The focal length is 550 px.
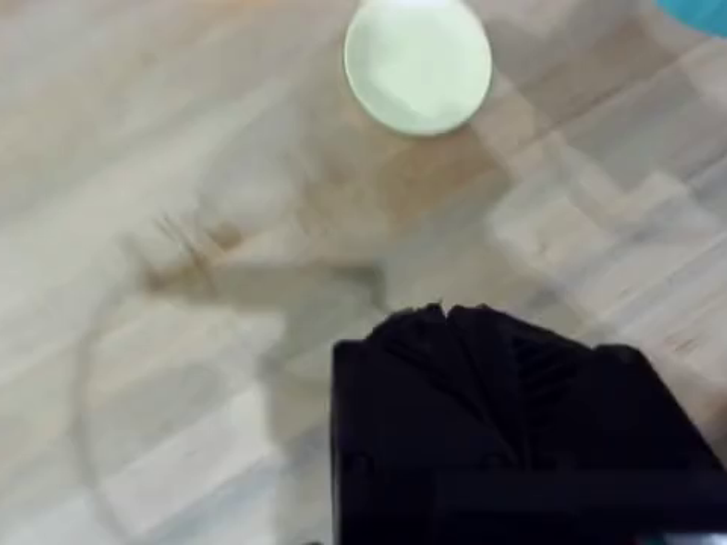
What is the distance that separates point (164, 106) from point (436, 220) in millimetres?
218

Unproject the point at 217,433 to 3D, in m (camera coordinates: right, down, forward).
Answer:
(-0.103, 0.114, 0.382)

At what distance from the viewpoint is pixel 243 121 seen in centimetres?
40.1

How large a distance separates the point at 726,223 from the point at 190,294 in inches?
17.08

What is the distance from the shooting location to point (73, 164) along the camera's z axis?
0.374 meters

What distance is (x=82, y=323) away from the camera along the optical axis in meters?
0.368

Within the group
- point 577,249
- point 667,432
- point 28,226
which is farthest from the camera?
point 577,249

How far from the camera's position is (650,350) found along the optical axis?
1.493 feet

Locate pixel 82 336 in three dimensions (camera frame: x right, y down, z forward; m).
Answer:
(-0.195, 0.045, 0.368)

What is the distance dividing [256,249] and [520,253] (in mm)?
203

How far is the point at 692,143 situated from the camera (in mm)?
477

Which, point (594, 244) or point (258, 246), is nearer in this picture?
point (258, 246)

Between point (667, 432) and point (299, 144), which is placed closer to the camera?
point (667, 432)

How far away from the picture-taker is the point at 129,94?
385 mm

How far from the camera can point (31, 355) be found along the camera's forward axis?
360 mm

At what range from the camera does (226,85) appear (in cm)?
40.0

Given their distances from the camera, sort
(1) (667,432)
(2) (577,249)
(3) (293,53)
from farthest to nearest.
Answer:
(2) (577,249) → (3) (293,53) → (1) (667,432)

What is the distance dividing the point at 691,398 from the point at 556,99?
0.261m

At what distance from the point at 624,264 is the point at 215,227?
1.052 ft

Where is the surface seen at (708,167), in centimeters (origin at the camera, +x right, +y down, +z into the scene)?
(28.2, -8.6, 47.8)

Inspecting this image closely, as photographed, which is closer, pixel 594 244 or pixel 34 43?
pixel 34 43

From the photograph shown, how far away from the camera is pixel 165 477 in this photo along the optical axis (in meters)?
0.372

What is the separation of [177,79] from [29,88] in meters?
0.102
